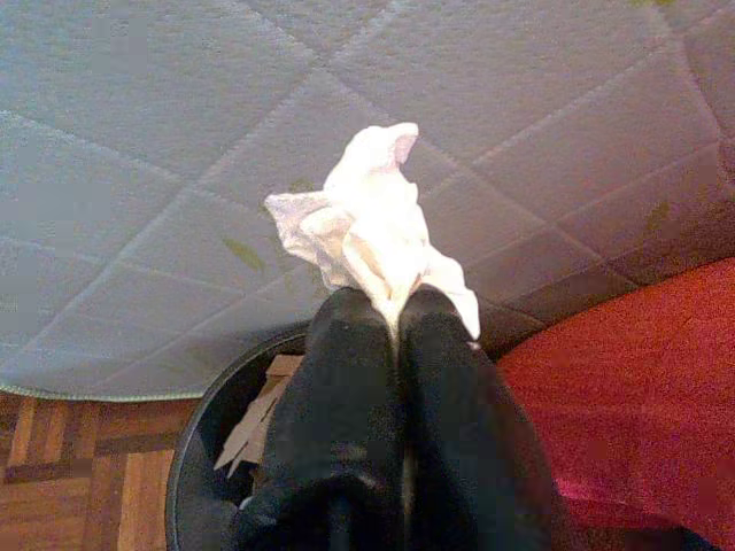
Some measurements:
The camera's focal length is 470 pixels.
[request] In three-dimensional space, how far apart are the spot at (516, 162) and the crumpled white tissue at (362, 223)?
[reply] Roughly 194 mm
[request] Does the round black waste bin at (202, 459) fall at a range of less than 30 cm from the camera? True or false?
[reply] False
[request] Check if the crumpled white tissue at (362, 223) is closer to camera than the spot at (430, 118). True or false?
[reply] True
